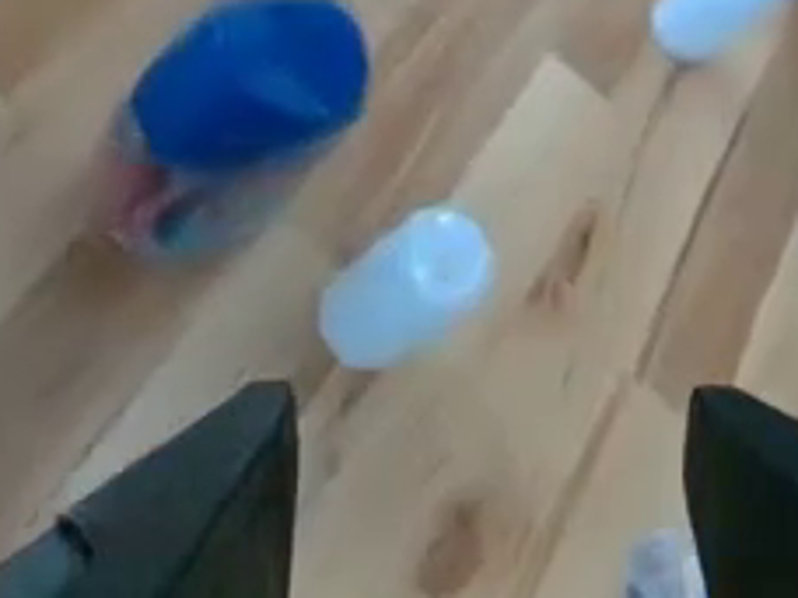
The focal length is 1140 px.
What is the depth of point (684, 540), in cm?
39.4
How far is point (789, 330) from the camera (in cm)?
46.6
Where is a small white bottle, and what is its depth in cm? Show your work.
Location: (414, 285)
Edges: (369, 248), (445, 334)
Span in pixels = sqrt((445 - 369)**2 + (334 - 248)**2) = 115 px
True span ~ 3.4 cm
Distance = focal length * true span / span in pixels = 1140 * 3.4 / 115 = 33.7 cm
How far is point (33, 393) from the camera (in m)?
0.32
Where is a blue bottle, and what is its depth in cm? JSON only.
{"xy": [250, 92], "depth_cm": 28.2}
